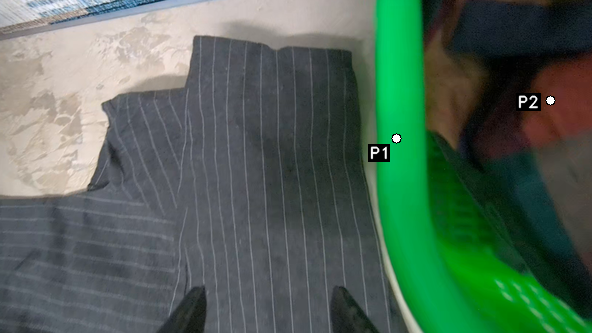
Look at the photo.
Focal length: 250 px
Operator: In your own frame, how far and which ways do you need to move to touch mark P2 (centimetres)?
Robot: 9.8 right, then 6.8 up, then 2.3 forward
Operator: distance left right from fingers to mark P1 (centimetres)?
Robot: 4.4 right
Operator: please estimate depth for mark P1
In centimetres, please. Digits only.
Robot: 8.2
